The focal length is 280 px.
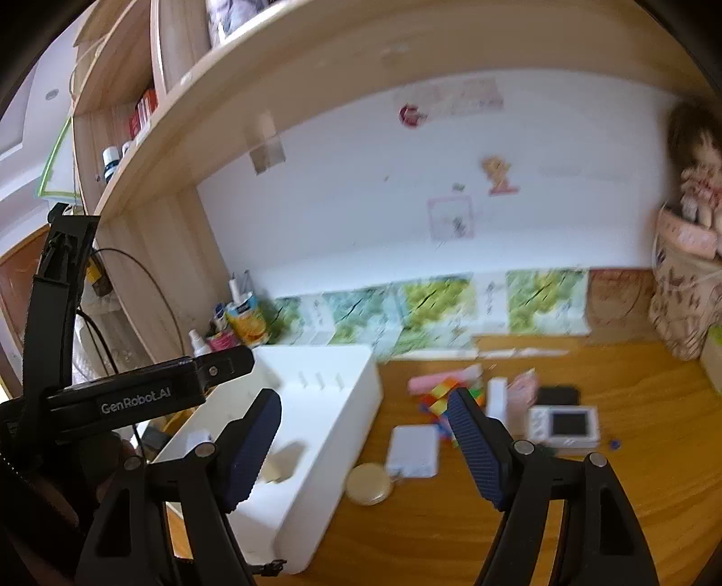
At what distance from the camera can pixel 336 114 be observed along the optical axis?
1.238 ft

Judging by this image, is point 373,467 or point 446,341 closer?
point 373,467

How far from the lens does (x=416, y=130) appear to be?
355 mm

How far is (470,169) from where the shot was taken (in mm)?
362

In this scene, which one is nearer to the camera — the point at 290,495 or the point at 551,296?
the point at 290,495

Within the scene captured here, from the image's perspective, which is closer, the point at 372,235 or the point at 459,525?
the point at 459,525

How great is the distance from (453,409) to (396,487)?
0.23 metres

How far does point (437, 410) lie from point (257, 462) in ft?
0.81

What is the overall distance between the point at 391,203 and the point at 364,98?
0.631 feet

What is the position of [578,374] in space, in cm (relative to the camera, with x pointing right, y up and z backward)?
(31.3, -8.2, -31.6)

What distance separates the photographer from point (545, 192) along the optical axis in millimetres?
332

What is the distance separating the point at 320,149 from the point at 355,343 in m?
0.38

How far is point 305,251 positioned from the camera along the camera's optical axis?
54.9cm

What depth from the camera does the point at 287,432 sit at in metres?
0.40

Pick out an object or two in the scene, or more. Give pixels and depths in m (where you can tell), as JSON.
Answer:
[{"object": "multicoloured puzzle cube", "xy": [440, 397], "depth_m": 0.311}, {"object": "flat white square adapter", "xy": [413, 450], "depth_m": 0.283}, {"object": "round beige lid", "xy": [367, 483], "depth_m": 0.274}, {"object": "wooden counter", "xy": [662, 481]}]

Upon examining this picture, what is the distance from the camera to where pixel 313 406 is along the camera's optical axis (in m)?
0.43

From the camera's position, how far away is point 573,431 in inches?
9.02

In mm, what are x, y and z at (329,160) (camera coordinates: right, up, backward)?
(-64, 279, -429)
